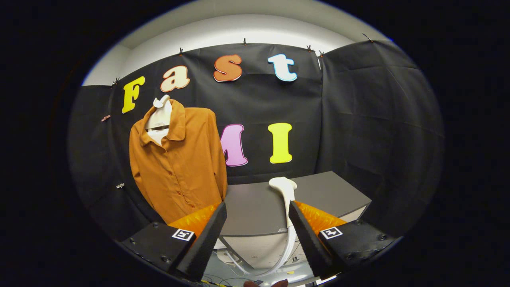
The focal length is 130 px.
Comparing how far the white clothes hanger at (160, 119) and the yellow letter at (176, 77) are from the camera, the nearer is the white clothes hanger.
